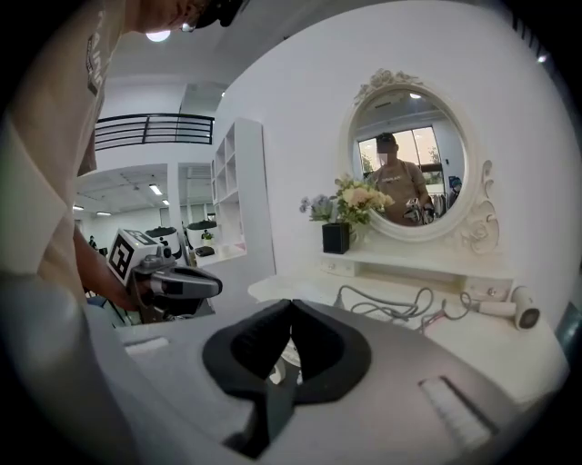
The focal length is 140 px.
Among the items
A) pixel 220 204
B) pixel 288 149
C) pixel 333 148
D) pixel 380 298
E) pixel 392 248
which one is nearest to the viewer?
pixel 380 298

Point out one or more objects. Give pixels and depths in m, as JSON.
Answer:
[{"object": "black pot", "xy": [336, 239], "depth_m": 0.538}]

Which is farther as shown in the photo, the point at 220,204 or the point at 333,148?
the point at 220,204

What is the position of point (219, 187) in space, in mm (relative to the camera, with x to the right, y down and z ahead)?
(-834, -515, 1469)

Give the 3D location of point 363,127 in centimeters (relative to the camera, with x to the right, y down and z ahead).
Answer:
(32.9, -47.3, 49.4)

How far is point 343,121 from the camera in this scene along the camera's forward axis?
20.33 inches

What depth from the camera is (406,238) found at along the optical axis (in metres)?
0.426

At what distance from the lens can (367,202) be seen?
43.9 centimetres

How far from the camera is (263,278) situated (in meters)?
1.202

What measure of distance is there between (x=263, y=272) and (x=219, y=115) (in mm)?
3224

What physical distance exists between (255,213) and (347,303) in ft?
3.118

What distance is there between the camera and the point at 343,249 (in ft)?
1.750

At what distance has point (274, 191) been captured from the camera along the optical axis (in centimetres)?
108.2

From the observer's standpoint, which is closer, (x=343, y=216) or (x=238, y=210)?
(x=343, y=216)

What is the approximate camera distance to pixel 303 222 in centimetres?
85.7

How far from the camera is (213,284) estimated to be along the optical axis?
0.182m

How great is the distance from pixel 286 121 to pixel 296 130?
0.151 meters

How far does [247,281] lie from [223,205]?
98.2 cm
